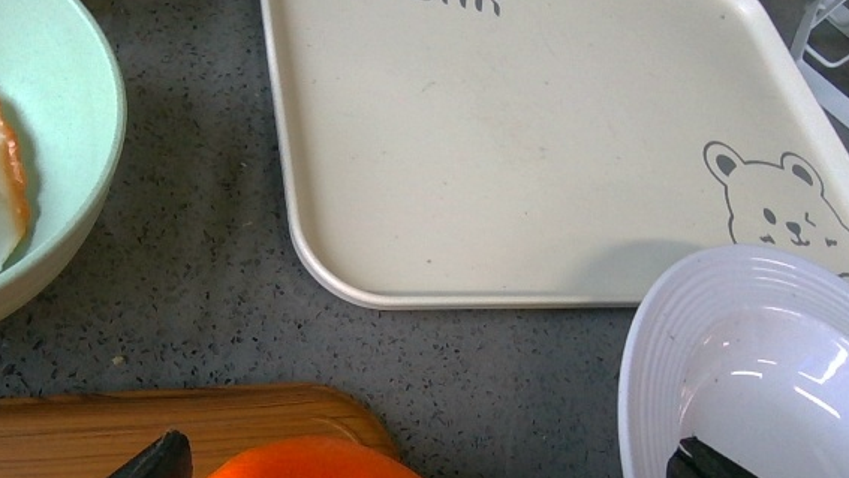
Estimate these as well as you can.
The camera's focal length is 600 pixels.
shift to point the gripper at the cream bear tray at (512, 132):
right: 5.8cm / up: 0.8cm
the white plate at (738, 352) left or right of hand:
right
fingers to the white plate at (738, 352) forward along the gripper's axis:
13.9cm
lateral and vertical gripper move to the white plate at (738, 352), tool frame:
right: 15.0cm / down: 6.8cm
